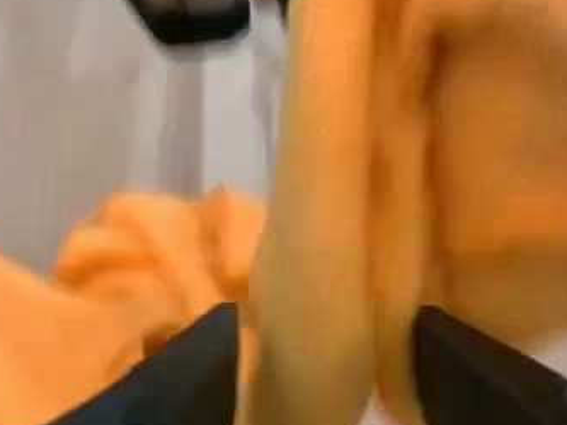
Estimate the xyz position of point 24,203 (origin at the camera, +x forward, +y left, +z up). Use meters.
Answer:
(0.307, 0.145, 0.005)

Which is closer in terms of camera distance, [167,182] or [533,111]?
[533,111]

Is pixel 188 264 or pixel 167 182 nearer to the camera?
pixel 188 264

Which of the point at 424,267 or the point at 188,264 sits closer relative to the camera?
the point at 424,267

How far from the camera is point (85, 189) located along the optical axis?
31.8cm

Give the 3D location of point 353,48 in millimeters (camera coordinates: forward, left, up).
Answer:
(94, -12, 28)

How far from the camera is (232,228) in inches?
11.37

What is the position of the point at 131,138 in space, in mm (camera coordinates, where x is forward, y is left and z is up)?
(345, 95, 46)

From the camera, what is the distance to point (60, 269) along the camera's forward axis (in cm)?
26.1

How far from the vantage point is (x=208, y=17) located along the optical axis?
0.622ft

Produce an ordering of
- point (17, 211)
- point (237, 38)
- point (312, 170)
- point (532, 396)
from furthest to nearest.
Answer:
1. point (17, 211)
2. point (237, 38)
3. point (312, 170)
4. point (532, 396)

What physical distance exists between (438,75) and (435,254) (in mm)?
35

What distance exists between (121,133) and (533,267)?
288mm

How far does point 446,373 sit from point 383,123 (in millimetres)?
48

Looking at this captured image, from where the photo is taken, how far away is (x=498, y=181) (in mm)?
107

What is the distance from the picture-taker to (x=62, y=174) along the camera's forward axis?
32.2 cm

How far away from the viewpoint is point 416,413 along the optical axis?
108 millimetres

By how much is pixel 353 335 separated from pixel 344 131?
0.04m

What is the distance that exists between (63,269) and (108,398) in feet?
0.70

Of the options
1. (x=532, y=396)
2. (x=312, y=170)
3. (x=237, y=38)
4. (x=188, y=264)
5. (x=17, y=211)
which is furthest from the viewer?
(x=17, y=211)

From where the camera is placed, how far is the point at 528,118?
0.337ft

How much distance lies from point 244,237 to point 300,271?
0.615 feet

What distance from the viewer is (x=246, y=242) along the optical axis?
28.1 cm
